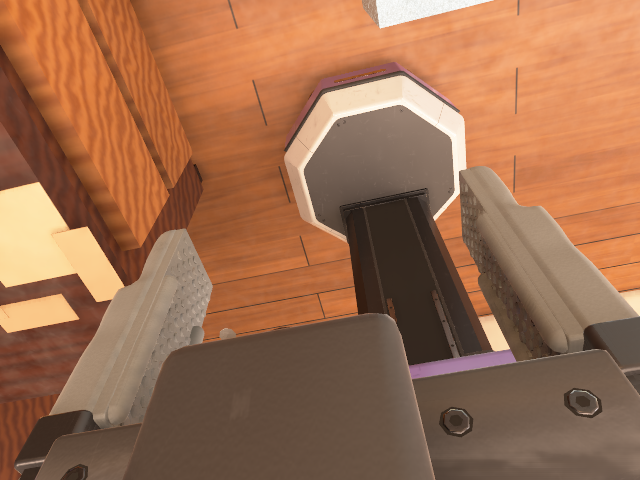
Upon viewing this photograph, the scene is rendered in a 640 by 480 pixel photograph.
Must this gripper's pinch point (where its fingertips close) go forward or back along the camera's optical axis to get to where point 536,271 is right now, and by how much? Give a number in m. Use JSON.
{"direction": "back", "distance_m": 0.059}

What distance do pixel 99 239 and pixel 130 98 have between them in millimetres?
396

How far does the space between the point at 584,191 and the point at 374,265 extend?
37.86 inches

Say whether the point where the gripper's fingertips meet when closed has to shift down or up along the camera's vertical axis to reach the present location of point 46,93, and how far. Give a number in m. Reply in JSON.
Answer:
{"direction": "up", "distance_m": 0.234}

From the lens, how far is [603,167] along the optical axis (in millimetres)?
1466

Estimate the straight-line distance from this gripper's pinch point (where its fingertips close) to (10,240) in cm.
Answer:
70.1

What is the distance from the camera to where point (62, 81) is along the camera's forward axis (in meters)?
0.738

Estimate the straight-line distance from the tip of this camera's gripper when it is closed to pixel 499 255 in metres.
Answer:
0.065

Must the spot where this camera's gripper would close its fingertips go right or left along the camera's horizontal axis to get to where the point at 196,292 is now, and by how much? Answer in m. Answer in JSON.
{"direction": "left", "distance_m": 0.045}

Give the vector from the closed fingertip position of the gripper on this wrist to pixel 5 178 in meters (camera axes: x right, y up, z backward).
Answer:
(-0.444, 0.084, -0.461)

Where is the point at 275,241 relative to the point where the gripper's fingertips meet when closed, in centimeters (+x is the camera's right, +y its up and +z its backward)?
(-16.4, -0.8, -144.7)

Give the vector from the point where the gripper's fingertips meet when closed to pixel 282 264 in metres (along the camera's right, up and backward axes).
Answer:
(-0.144, -0.095, -1.506)

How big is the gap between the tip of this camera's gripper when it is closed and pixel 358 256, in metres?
0.899

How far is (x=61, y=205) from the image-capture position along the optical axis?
2.163 feet

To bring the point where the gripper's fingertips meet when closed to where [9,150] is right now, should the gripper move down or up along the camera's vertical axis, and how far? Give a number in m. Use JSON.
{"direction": "up", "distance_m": 0.118}

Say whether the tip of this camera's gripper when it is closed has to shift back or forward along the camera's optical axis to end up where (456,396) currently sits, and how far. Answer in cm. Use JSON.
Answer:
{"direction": "back", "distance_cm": 9.1}

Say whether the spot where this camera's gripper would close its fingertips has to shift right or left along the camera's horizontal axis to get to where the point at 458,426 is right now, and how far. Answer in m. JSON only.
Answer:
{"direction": "right", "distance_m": 0.018}

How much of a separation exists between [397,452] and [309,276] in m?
1.664

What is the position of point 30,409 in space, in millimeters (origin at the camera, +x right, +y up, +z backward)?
(-884, -518, -1347)

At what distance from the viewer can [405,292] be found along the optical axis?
91.1 centimetres
